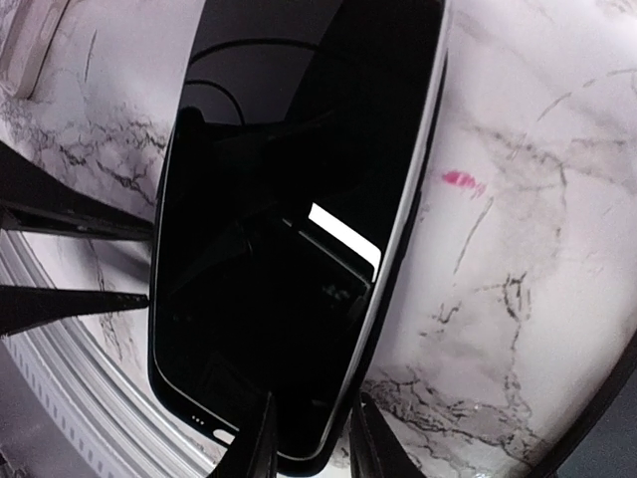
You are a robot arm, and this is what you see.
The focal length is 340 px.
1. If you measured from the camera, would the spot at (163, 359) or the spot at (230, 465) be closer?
the spot at (230, 465)
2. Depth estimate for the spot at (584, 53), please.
6.7 cm
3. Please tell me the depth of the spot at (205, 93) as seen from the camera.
8.9 cm
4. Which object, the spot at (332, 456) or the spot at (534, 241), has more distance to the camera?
the spot at (332, 456)
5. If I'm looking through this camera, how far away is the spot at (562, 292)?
7.7 cm
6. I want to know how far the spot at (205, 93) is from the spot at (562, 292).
11.5 cm
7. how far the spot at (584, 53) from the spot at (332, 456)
15.4 cm
